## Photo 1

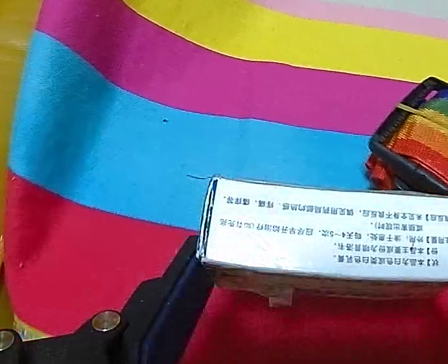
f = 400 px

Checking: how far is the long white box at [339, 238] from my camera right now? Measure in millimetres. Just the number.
97
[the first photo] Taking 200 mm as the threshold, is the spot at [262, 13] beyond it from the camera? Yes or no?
yes
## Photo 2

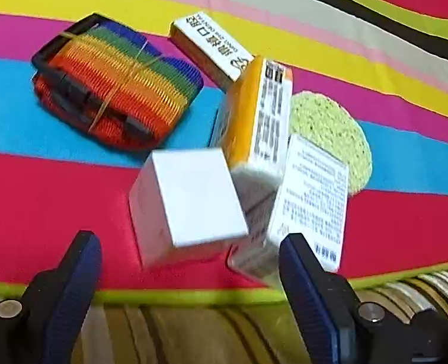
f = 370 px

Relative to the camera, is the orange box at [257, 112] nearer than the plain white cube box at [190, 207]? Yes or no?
no
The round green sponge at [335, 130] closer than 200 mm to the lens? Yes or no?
no
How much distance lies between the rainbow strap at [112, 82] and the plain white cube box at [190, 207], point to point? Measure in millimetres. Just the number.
74
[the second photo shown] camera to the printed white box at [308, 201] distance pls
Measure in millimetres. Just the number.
170
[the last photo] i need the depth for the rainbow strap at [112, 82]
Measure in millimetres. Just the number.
165
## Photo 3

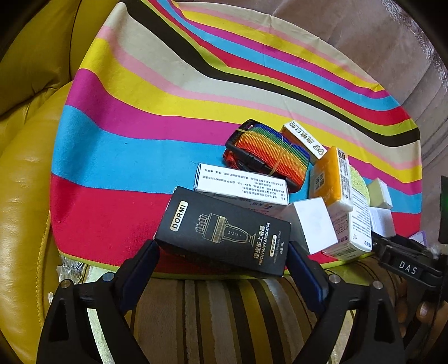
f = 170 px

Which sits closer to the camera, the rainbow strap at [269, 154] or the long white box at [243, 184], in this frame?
long white box
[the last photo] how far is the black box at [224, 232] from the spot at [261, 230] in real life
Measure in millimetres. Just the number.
23
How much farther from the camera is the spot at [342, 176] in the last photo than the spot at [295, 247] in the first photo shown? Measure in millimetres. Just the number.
33
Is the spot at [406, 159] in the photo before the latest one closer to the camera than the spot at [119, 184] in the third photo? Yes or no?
no
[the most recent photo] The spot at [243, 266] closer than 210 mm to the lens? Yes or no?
yes
